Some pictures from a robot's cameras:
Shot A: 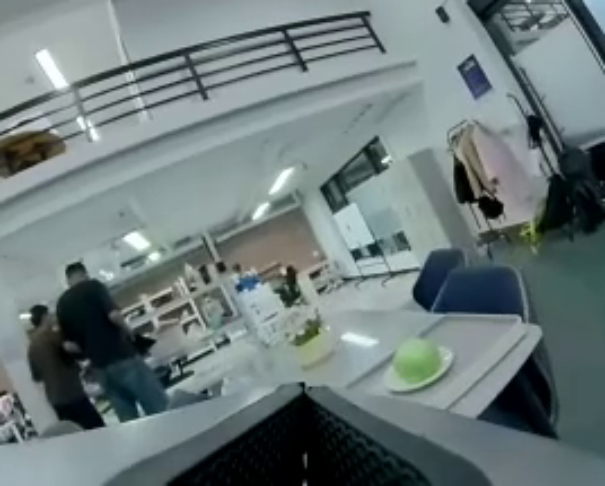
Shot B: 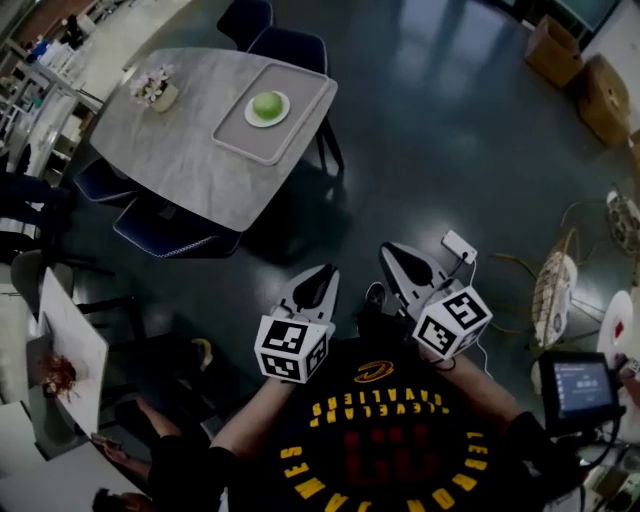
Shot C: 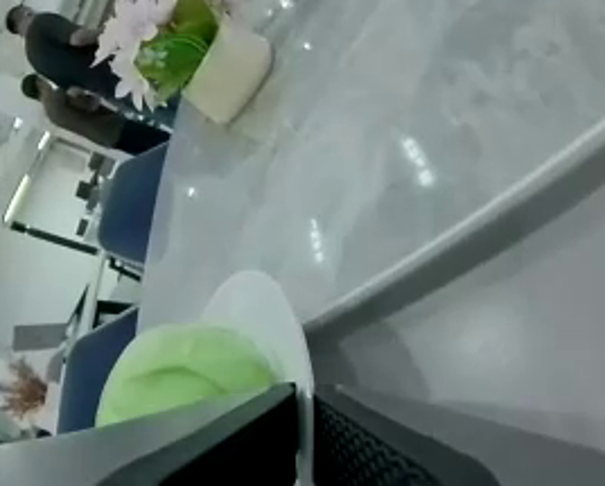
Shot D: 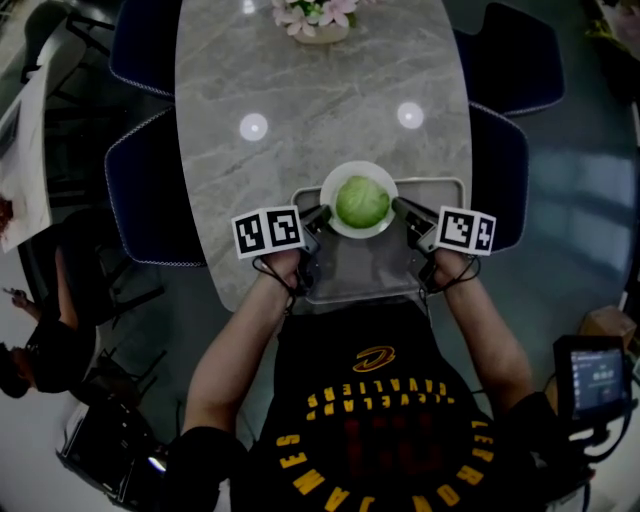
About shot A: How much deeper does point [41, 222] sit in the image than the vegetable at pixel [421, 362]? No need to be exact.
219 cm

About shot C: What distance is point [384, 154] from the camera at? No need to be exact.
19 cm

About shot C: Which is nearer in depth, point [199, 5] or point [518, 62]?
point [518, 62]

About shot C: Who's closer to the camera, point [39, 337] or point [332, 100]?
point [332, 100]

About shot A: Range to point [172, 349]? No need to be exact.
279 cm

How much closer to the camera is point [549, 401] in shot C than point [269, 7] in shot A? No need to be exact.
376 cm

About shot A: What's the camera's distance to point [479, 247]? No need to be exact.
412 cm

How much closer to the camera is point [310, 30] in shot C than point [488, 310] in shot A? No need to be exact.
45 cm

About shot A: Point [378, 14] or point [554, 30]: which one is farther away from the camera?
point [378, 14]

